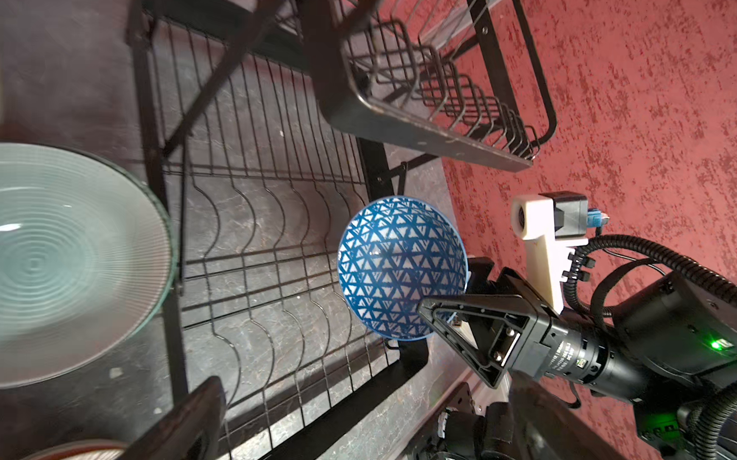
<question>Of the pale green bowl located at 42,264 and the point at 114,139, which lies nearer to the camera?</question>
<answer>The pale green bowl located at 42,264.</answer>
